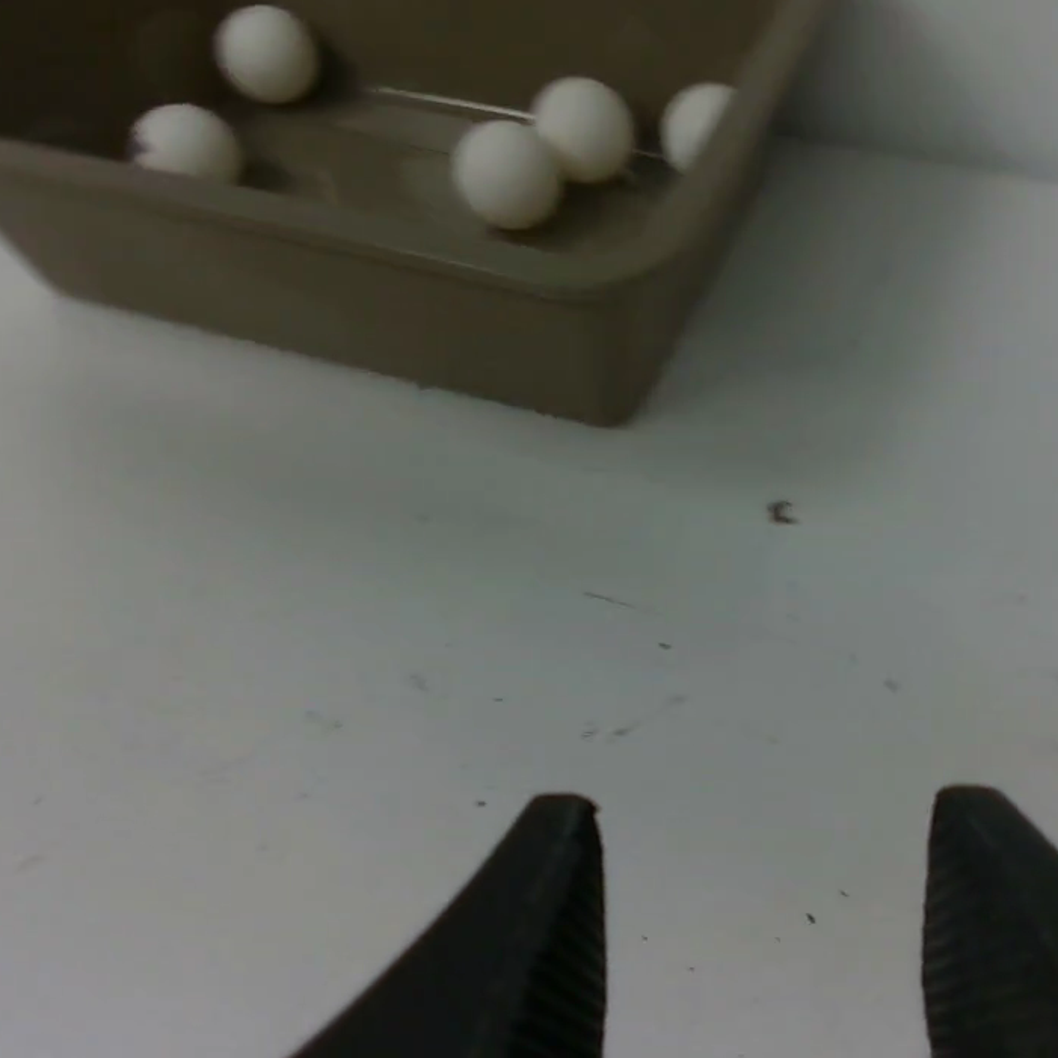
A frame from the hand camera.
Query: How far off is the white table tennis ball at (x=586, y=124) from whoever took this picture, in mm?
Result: About 536 millimeters.
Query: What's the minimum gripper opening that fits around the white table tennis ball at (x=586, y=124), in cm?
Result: About 3.4 centimeters.
